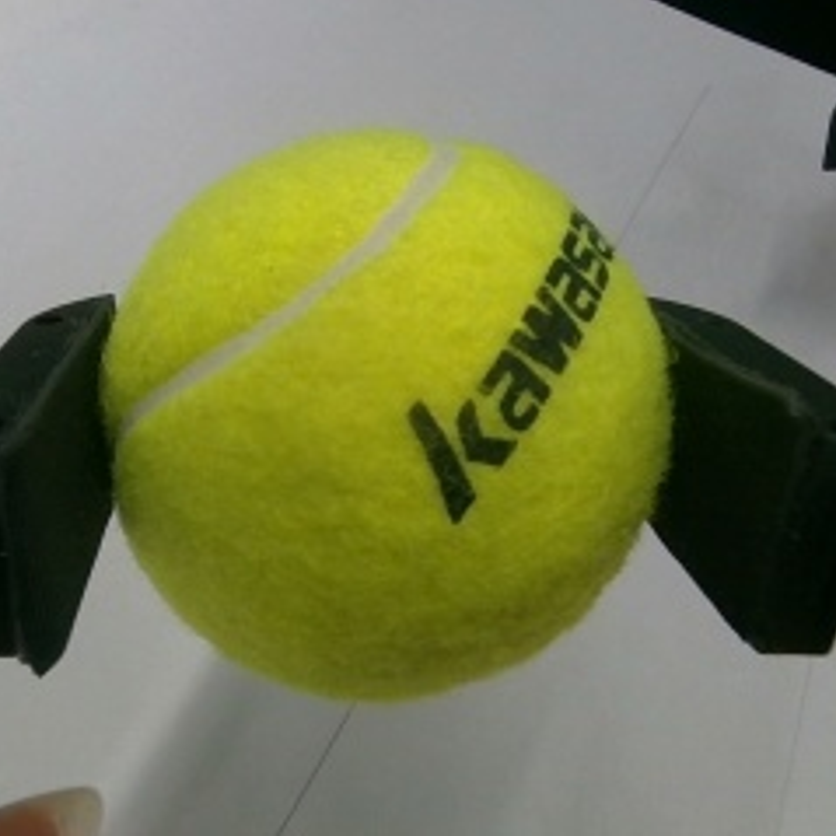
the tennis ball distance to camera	3 inches
